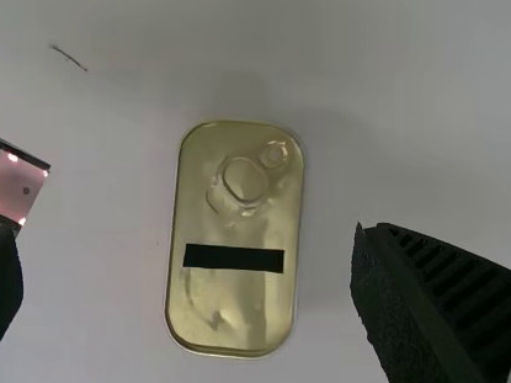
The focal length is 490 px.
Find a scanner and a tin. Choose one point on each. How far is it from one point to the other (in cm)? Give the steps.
Scanner: at (6, 184), depth ≈ 26.6 cm
Tin: at (235, 302), depth ≈ 25.8 cm
Difference in the image plane ≈ 14.1 cm
Depth difference = 26.6 − 25.8 = 0.8 cm
Distance = √(difference in the image plane² + depth difference²) = √(14.1² + 0.8²) = 14.1 cm
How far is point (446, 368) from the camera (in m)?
0.070
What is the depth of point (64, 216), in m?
0.266
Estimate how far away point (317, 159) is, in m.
0.268
